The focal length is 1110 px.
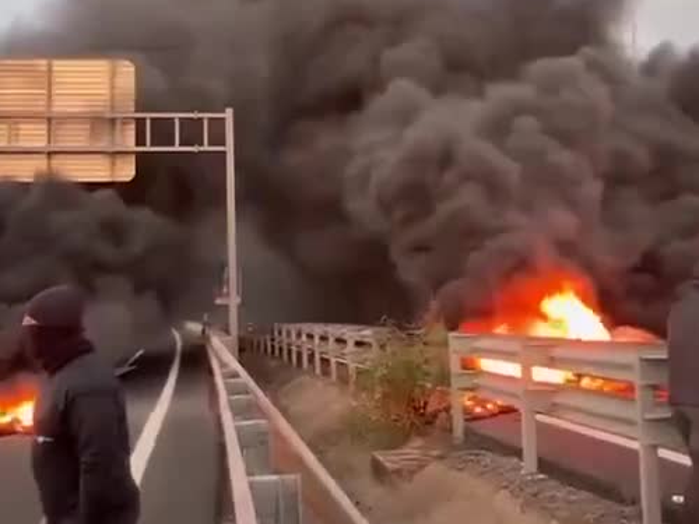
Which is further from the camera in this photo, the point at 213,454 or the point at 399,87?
the point at 399,87

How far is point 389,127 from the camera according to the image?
33.0 meters

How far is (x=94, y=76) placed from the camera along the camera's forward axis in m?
24.6

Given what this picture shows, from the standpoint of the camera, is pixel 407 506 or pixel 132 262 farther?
pixel 132 262

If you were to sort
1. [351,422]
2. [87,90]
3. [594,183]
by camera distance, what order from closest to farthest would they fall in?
[351,422], [87,90], [594,183]

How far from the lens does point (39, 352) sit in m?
4.25

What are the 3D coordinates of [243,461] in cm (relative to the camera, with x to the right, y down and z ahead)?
(-55, 104, 580)

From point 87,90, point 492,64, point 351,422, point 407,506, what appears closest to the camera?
point 407,506

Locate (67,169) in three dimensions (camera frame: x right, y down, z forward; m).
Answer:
(-6.31, -2.06, 24.59)

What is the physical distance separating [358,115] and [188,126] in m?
7.11

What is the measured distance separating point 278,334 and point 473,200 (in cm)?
629

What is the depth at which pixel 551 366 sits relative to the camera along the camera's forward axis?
8720mm

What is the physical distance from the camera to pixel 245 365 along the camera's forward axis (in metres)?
26.7

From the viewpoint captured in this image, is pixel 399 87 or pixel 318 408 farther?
pixel 399 87

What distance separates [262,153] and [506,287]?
15107 millimetres

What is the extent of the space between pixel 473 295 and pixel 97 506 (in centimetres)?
2239

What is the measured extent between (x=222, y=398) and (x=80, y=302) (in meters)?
4.79

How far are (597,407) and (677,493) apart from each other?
889 millimetres

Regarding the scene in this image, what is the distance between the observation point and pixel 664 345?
24.8 feet

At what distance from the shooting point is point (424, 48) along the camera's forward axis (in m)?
35.6

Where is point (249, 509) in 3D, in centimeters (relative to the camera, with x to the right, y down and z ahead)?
(-36, 88, 399)

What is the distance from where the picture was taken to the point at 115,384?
430cm

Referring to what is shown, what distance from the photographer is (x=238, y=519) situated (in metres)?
4.02
